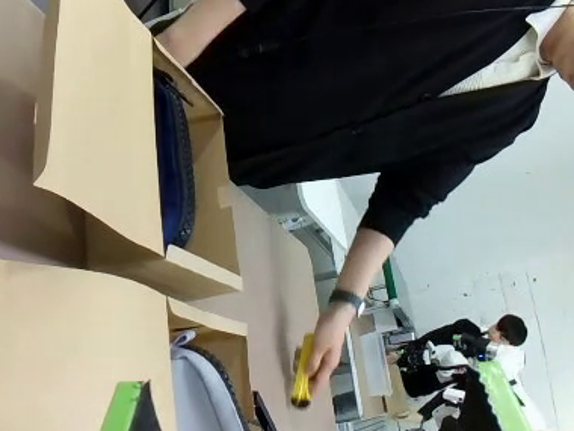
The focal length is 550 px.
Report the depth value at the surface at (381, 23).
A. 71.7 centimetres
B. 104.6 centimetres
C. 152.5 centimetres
A
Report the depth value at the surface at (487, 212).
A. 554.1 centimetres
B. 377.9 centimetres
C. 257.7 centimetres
B
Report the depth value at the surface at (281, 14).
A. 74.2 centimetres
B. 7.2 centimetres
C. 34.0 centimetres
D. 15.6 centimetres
A
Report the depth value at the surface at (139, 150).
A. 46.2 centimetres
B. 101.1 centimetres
A
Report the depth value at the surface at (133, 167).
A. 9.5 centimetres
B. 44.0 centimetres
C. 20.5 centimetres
B
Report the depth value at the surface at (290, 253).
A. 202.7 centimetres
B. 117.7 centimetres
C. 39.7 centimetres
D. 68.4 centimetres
B
